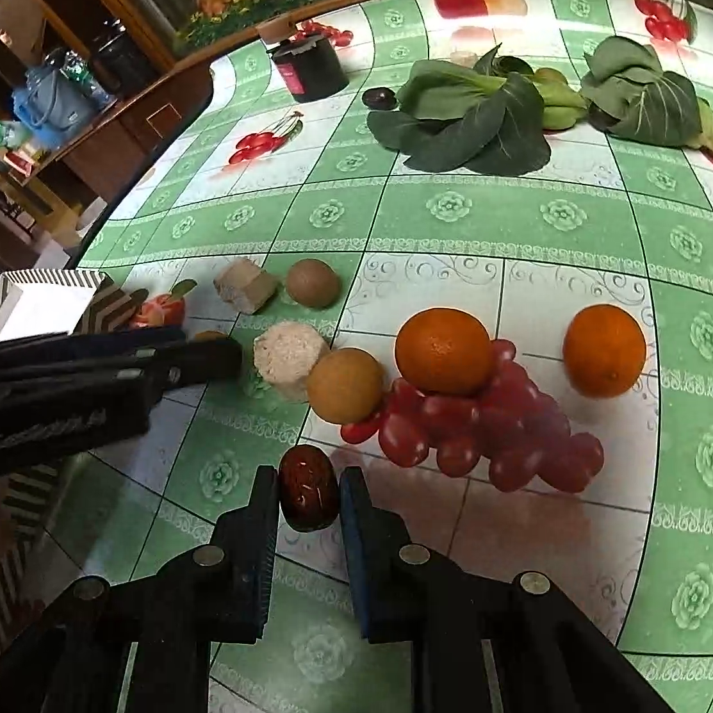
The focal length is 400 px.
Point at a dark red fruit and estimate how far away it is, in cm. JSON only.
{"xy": [310, 498], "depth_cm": 11.3}
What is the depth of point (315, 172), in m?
0.237
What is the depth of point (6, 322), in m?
0.336
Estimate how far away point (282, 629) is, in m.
0.123
